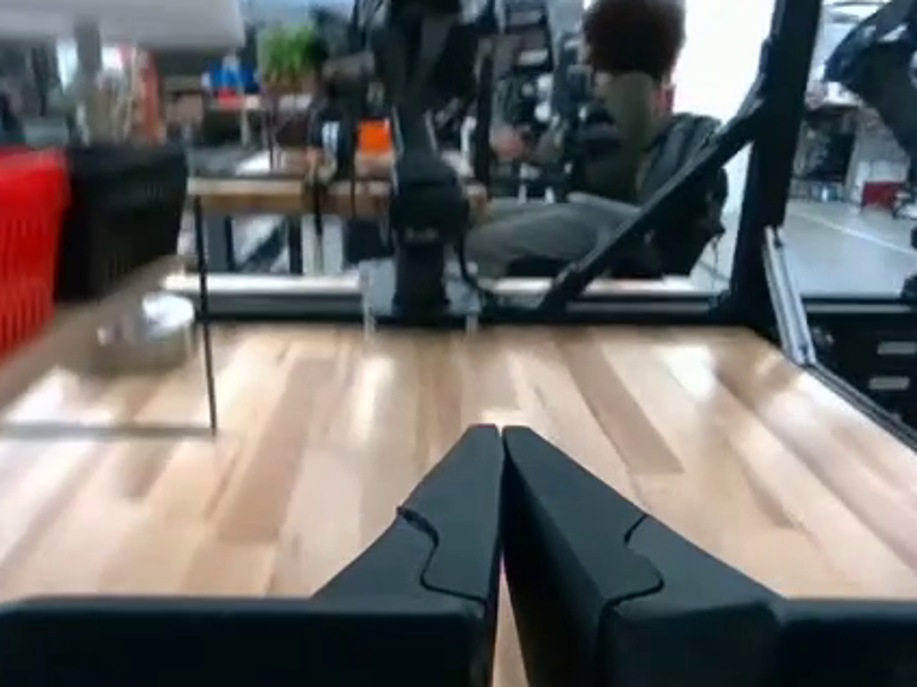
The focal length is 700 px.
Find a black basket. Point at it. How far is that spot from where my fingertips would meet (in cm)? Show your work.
Where the fingertips would meet: pixel (513, 461), depth ≈ 11.0 cm
Black basket: pixel (128, 180), depth ≈ 33.6 cm
Forward = object depth - fingertip depth = 33.6 - 11.0 = 22.6 cm
Right of the fingertips ≈ -16.4 cm
Down from the fingertips ≈ -9.6 cm
Total distance = √(forward² + right² + down²) = √(22.6² + (-16.4)² + (-9.6)²) = 29.5 cm
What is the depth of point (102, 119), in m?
0.601
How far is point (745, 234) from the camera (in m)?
0.759
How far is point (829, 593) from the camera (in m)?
0.371
